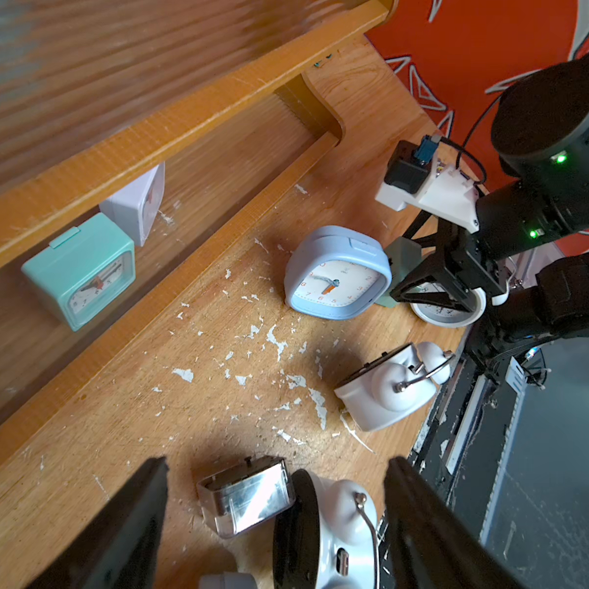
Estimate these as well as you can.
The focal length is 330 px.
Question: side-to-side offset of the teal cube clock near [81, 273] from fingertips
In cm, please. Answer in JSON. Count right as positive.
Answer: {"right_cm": -11.8}

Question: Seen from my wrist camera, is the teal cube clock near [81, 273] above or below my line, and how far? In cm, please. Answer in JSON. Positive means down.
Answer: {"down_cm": -0.2}

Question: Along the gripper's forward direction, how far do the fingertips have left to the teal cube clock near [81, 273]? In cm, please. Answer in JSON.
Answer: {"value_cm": 12.3}

